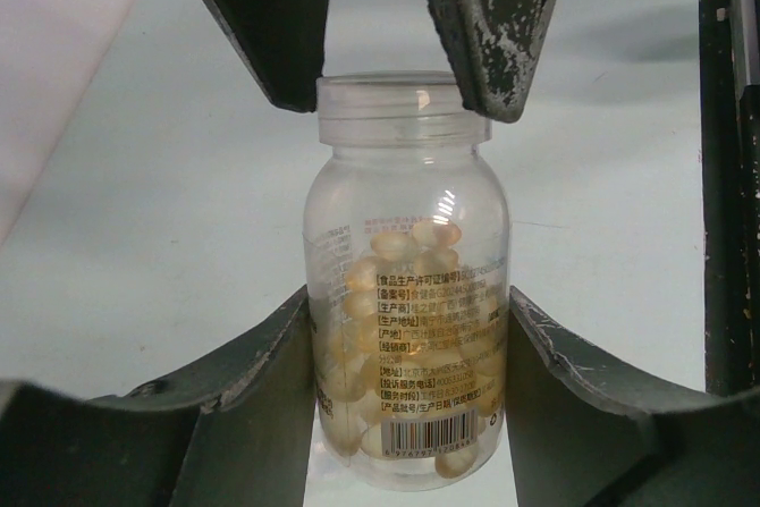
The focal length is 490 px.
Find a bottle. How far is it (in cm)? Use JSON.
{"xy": [405, 211], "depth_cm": 10.1}
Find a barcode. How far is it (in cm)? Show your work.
Position in the image: (412, 438)
Endpoints: (382, 442), (477, 429)
Span in pixels = sqrt((477 - 382)**2 + (442 - 429)**2) = 96 px
Real span ~ 2.2 cm
Depth = focal length * real span / span in pixels = 490 * 2.2 / 96 = 11.2 cm
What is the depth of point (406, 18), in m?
0.52
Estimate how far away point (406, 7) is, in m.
0.53
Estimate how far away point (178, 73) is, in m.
0.58
